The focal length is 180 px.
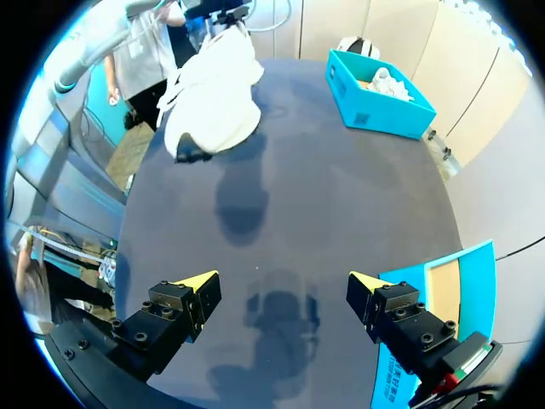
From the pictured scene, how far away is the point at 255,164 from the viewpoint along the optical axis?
0.411 metres

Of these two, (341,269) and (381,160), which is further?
(381,160)

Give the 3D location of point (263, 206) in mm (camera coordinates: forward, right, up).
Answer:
(370, -43, 6)

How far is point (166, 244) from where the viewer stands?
33.2cm

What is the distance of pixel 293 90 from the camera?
0.544m

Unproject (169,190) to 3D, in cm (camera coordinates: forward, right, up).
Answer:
(38.4, -29.2, 4.9)

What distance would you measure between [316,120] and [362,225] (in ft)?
1.075

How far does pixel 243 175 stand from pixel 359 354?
1.534 ft

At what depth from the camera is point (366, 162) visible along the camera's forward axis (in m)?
0.421

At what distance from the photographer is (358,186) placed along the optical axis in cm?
39.3

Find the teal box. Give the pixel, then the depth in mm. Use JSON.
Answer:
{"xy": [378, 95], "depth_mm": 347}

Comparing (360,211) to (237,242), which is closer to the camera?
(237,242)

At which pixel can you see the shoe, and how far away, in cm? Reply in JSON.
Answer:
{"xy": [213, 101], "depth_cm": 11.9}

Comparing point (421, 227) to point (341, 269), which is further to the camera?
point (421, 227)

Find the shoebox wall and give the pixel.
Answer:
(478, 291)

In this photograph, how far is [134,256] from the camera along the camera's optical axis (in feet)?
1.036

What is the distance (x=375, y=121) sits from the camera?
43.4 centimetres

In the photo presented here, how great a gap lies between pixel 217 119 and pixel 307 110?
18.15 inches

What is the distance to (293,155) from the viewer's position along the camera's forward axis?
423mm

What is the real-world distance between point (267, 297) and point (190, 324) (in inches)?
10.31
